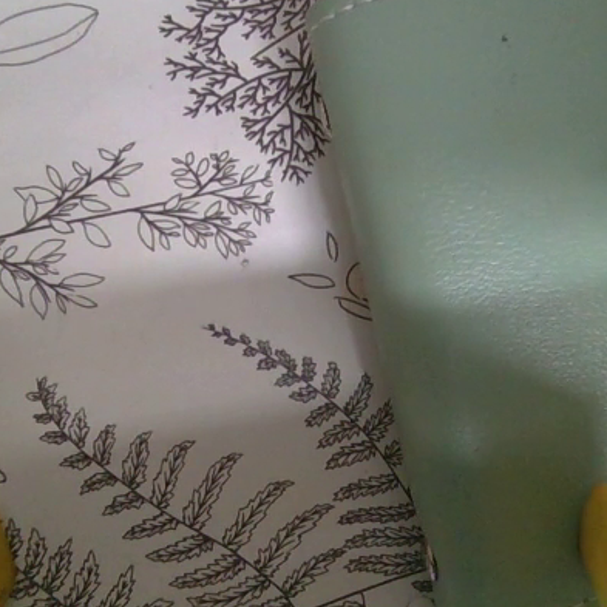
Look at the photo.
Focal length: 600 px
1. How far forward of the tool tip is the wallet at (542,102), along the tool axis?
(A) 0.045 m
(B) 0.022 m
(B)
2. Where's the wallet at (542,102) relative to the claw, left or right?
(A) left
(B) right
(B)
